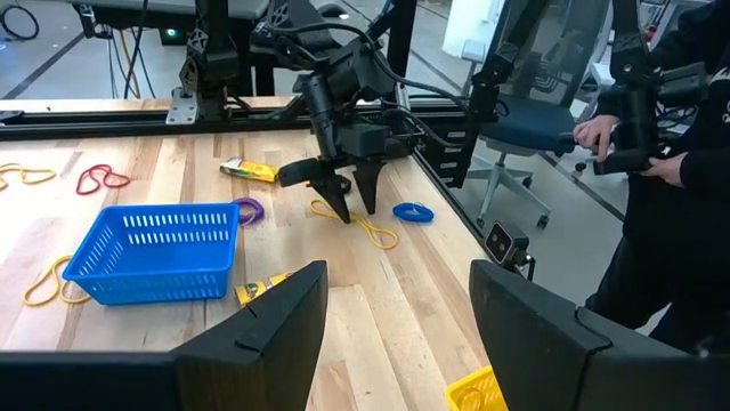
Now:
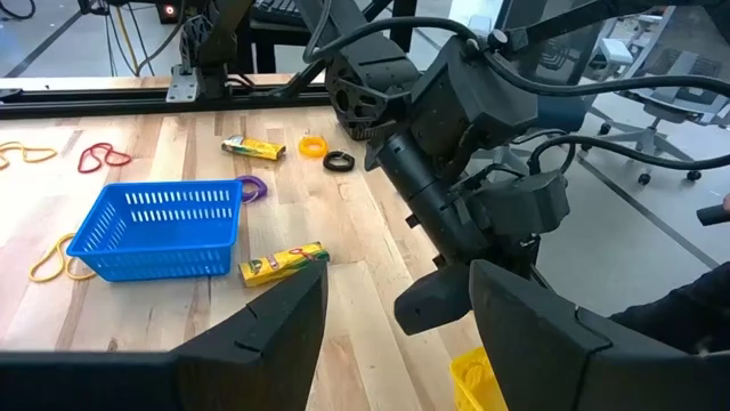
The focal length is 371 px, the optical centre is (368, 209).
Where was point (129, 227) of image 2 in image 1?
[126, 250]
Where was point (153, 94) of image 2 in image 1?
[153, 116]
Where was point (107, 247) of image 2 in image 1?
[103, 270]
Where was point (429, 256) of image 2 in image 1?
[425, 279]
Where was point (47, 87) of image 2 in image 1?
[48, 109]
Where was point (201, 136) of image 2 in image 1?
[199, 158]
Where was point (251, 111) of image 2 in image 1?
[249, 133]
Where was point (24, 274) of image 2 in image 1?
[18, 298]
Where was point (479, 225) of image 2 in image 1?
moved
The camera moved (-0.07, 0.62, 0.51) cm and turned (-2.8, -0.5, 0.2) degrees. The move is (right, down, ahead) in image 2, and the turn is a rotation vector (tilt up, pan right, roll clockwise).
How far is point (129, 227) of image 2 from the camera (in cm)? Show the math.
Match in image 1: (126, 250)
Lens distortion: small
Corrected for the turn = (126, 250) rotated by (2.8, 0.5, -0.2) degrees = (132, 232)
Parallax in y = 232 − 227 = 5 px, too small to triangulate
Estimated depth ≈ 44.1 cm
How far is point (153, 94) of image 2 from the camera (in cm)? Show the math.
Match in image 1: (153, 116)
Lens distortion: small
Corrected for the turn = (153, 116) rotated by (2.8, 0.5, -0.2) degrees = (154, 98)
Parallax in y = 98 − 94 = 4 px, too small to triangulate
Estimated depth ≈ 70.3 cm
